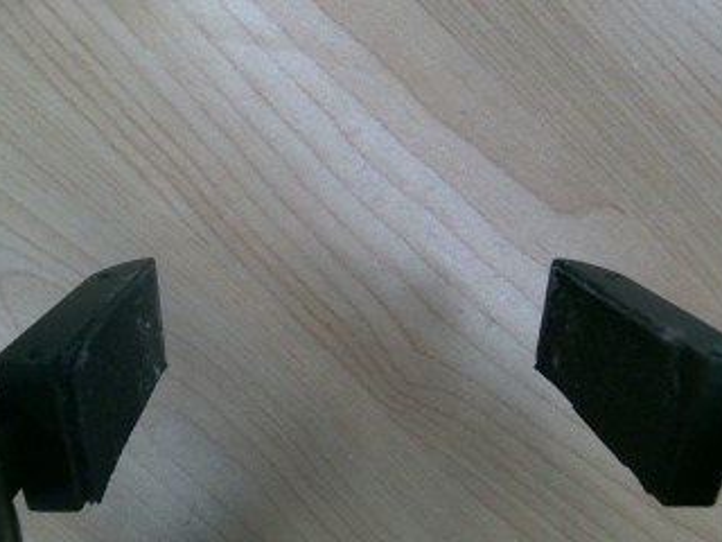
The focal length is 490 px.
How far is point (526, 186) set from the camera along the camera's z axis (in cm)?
13.9

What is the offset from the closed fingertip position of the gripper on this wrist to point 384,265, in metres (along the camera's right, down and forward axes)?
(0.006, -0.008, 0.023)

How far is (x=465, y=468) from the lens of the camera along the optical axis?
14.1cm

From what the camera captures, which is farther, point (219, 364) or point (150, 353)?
point (219, 364)

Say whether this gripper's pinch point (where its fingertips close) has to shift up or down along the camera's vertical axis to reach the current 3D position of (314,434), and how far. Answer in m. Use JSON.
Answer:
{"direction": "down", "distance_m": 0.039}

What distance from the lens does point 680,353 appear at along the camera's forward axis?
0.070 metres

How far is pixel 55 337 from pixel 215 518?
93mm

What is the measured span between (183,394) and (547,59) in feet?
0.443

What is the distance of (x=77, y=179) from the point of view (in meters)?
0.125

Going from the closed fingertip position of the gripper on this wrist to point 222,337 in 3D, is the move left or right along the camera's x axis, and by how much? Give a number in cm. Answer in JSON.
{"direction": "left", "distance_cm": 3.8}

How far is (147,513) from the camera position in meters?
0.132

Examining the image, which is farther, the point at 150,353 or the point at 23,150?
the point at 23,150

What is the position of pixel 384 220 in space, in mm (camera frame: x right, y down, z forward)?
(6, -14, 135)

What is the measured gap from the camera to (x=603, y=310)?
0.084 meters

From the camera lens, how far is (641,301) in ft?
0.267

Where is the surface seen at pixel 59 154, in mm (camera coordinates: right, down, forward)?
(-80, -31, 124)

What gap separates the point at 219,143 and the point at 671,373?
11.0 centimetres

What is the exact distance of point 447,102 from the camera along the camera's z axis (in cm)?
13.5

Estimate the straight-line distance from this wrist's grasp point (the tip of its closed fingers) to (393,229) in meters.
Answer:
0.030

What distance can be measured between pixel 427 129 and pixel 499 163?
0.022m

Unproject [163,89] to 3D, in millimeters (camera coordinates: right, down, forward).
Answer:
(-53, -48, 126)

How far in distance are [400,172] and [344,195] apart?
1.7 cm

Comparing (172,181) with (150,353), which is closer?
(150,353)

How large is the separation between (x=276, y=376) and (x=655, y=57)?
137 millimetres

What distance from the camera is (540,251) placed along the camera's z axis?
140 mm
